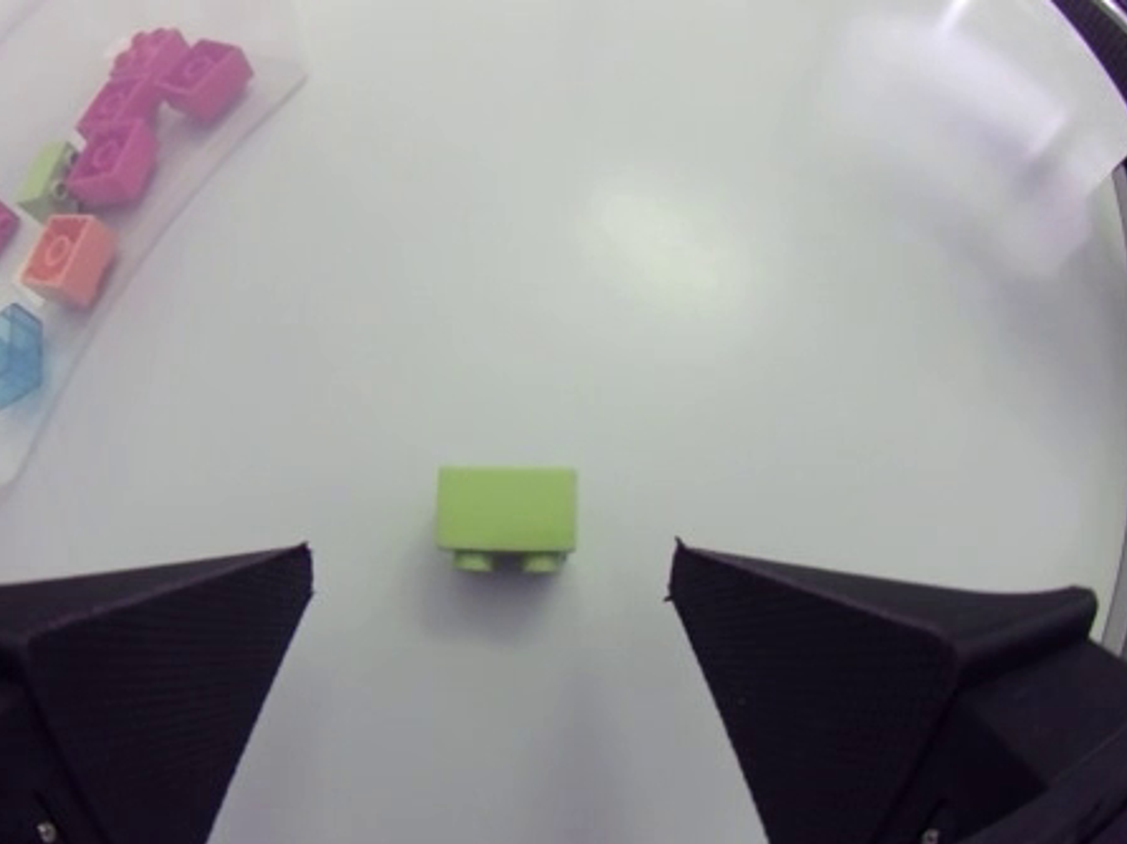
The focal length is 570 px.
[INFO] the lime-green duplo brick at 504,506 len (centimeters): 3.1
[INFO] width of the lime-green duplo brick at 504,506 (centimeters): 1.9
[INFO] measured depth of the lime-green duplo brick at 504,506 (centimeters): 12.7
